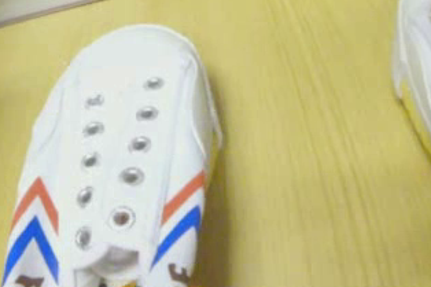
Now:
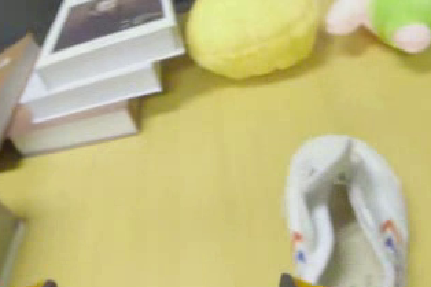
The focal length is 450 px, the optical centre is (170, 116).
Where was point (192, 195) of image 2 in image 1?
[236, 63]
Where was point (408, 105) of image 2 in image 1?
out of view
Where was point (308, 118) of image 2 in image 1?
out of view
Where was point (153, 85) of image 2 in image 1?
out of view
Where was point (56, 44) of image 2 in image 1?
out of view
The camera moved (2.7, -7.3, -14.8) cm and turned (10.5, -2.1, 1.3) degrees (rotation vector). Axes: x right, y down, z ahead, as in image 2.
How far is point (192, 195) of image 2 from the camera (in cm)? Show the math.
Same point in image 1: (236, 63)
Lens distortion: too large to triangulate
Depth by eye ≈ 41.0 cm
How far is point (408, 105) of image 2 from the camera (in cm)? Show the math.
Same point in image 1: out of view, so can't triangulate
Depth by eye ≈ 40.9 cm
